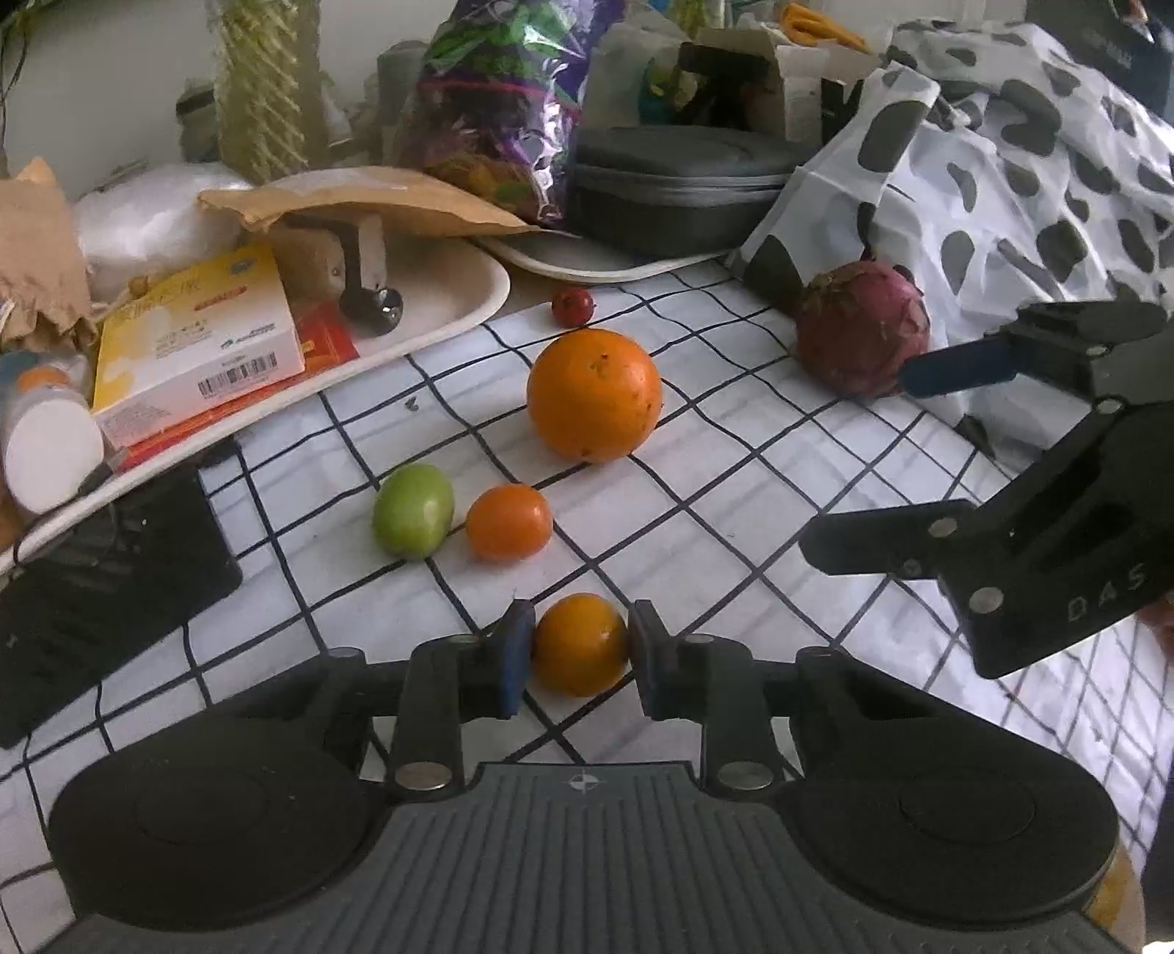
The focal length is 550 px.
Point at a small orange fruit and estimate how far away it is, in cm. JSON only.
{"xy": [580, 646], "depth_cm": 14.6}
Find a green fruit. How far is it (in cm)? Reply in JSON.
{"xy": [413, 511], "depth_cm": 17.4}
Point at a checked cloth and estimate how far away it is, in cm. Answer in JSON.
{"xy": [734, 514], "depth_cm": 21.2}
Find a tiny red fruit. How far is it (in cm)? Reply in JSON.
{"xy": [571, 307], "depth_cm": 28.0}
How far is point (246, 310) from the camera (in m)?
0.219
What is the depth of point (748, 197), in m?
0.302
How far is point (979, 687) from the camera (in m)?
0.164
